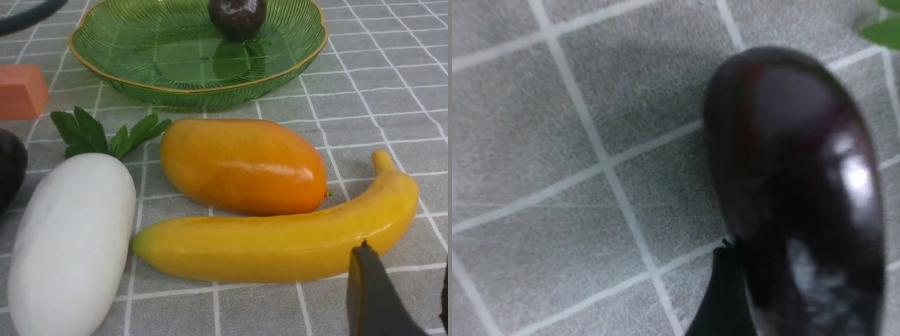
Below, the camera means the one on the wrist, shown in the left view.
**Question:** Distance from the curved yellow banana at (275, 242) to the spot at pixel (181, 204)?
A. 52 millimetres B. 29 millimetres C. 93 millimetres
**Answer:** C

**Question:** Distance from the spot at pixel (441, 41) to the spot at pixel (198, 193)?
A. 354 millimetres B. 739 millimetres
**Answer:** A

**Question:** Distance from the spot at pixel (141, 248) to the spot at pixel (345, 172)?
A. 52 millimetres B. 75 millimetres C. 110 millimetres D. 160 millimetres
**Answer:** D

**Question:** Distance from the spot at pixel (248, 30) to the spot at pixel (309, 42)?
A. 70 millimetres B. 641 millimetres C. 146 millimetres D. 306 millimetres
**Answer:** A

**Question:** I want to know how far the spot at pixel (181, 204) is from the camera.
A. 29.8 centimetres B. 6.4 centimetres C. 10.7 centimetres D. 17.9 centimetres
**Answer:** A

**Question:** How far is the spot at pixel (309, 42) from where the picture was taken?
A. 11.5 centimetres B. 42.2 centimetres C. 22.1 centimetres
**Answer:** B

